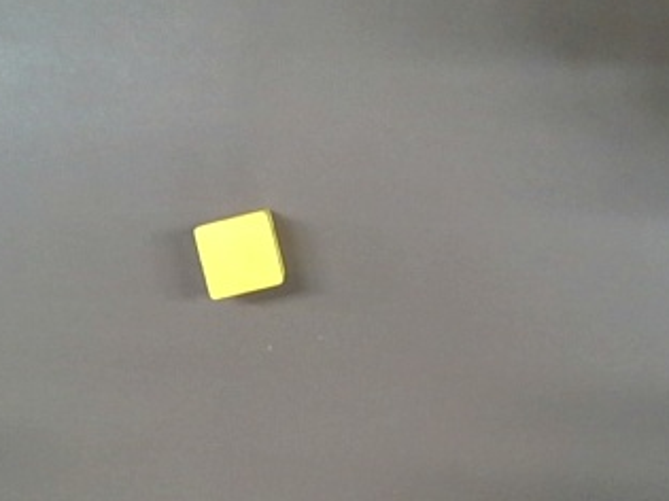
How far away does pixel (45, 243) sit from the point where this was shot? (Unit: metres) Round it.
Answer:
Approx. 0.58m
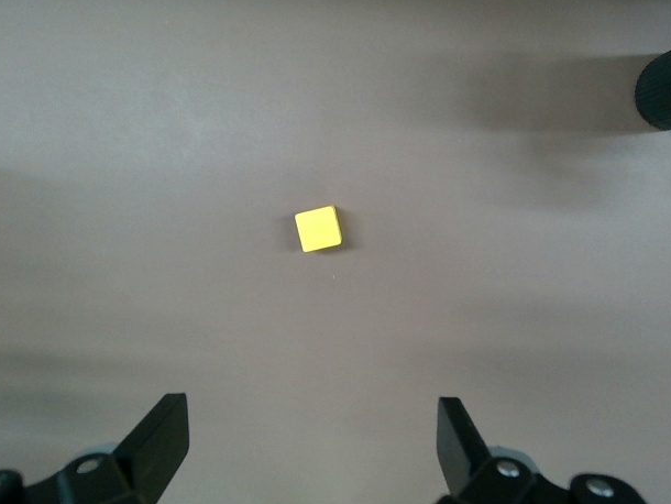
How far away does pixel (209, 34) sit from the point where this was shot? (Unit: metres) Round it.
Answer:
Approx. 0.56m
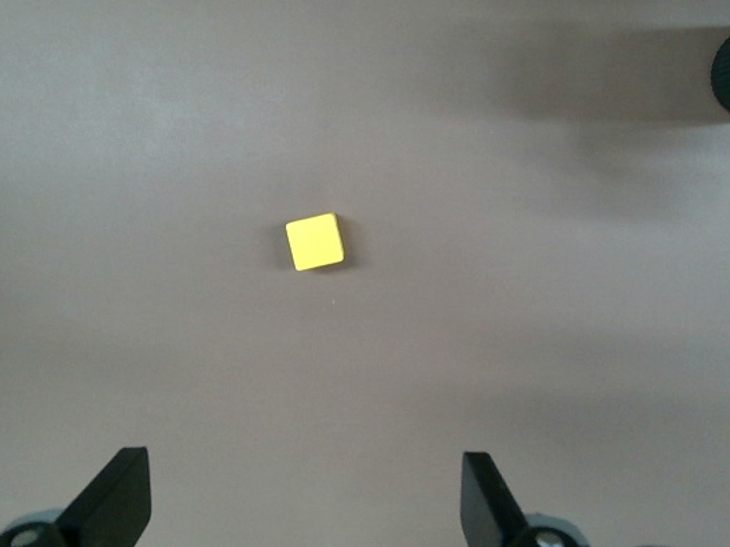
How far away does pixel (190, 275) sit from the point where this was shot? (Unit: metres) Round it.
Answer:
Approx. 0.59m
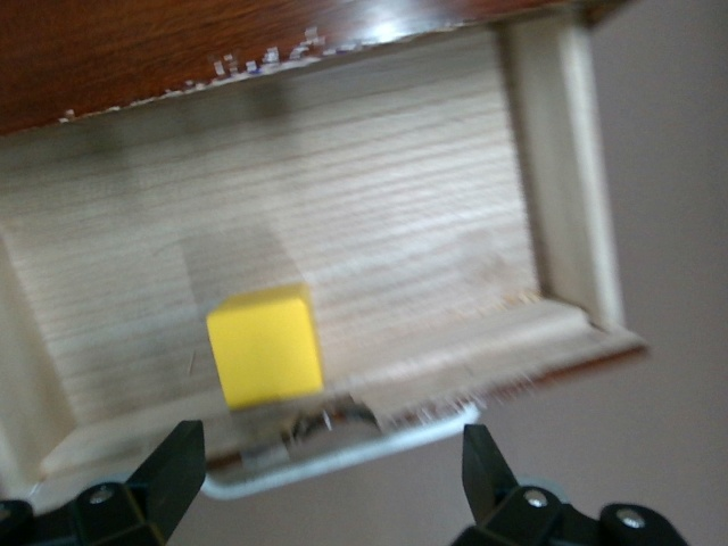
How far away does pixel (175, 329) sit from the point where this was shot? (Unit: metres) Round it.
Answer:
Approx. 0.26m
